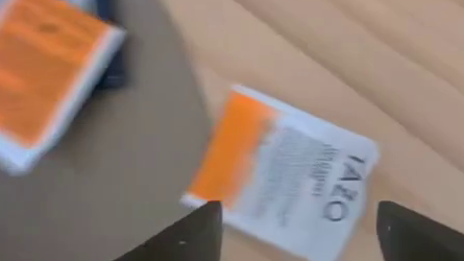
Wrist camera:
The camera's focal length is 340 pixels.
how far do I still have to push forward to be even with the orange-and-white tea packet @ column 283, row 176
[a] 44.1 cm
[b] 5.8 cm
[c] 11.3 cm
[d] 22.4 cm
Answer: b
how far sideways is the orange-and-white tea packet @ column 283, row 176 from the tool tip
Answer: Left: 0.5 cm.
